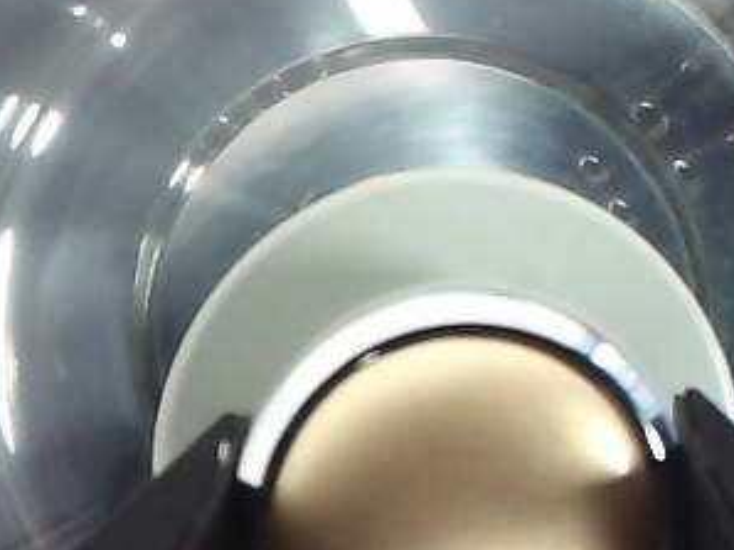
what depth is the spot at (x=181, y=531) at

~100 mm

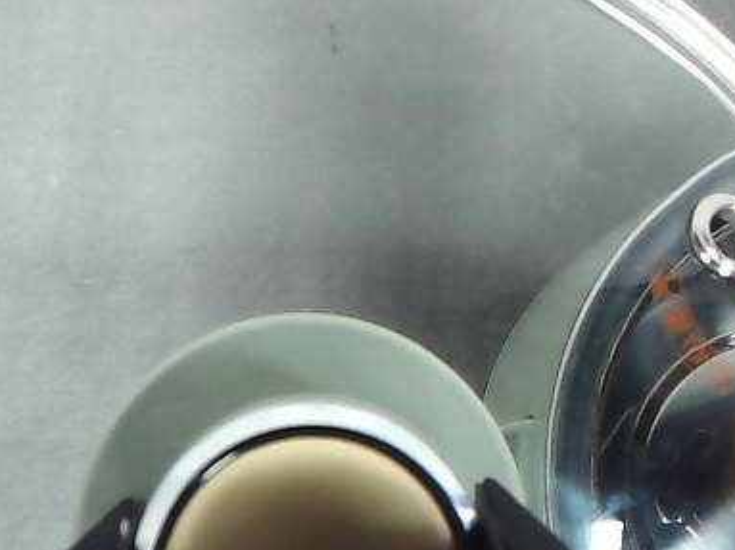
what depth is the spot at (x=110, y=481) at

~124 mm

